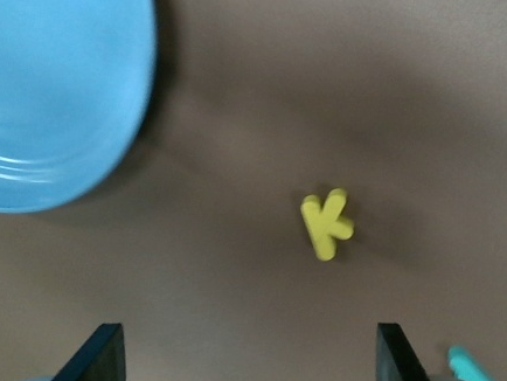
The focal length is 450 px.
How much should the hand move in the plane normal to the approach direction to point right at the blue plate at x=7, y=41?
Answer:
It's 5.0 inches left and 4.6 inches up in the gripper's frame.
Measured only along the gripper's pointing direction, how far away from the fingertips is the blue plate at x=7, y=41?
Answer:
About 2.8 inches, forward only.
